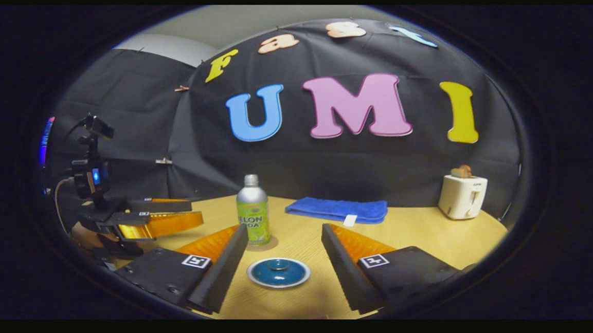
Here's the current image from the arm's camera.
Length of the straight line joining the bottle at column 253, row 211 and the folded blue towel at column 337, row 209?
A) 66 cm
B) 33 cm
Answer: B
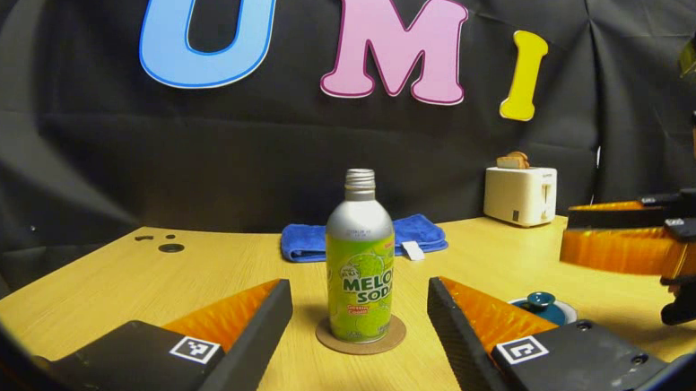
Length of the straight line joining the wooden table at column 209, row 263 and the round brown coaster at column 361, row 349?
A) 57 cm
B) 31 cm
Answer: B
